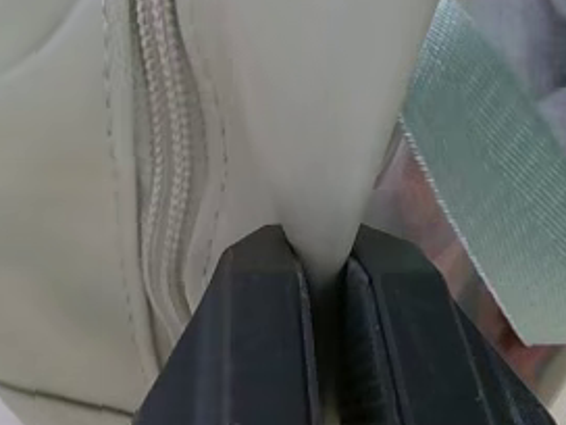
[INFO] camera range to the surface at (146, 280): 11.6 cm.
[INFO] the surface at (146, 280) ↔ the surface at (483, 134) distance: 5.1 cm.
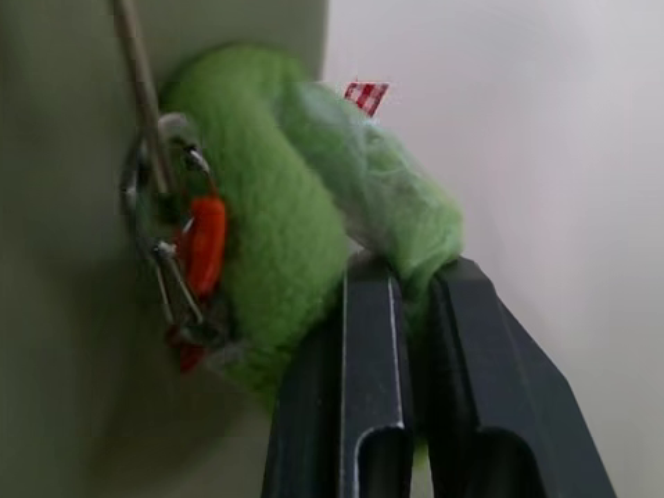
[INFO] camera range to the surface at (261, 347): 7.5 cm.
[INFO] the surface at (318, 397) ↔ the surface at (176, 189) distance: 4.1 cm.
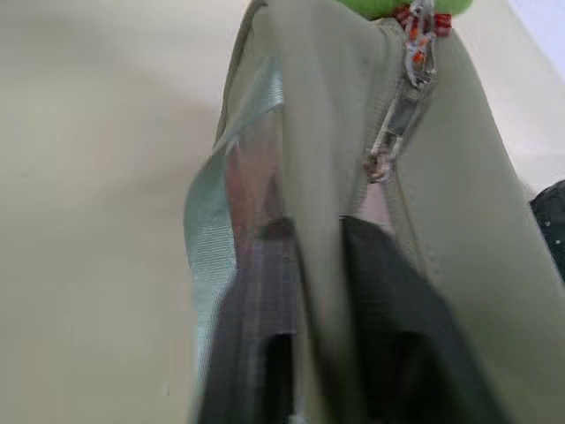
[INFO] camera range to the surface at (413, 77): 11.5 cm.
[INFO] the surface at (403, 176) ↔ the surface at (429, 51) distance: 4.5 cm.
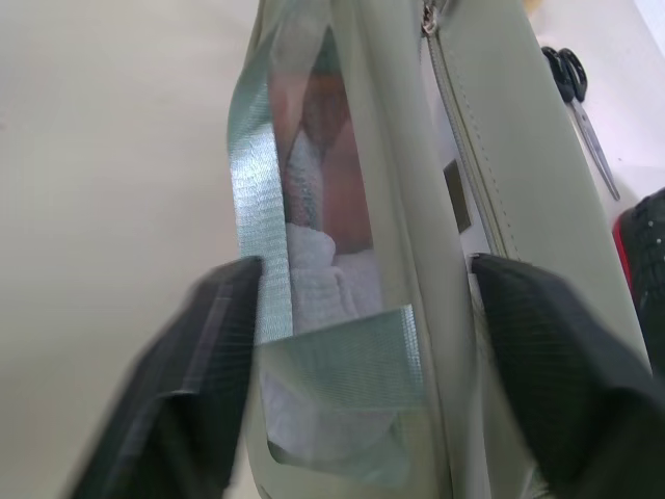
[INFO] camera range to the surface at (493, 285): 8.7 cm.
[INFO] the surface at (278, 239) ↔ the surface at (531, 80) distance: 8.8 cm.
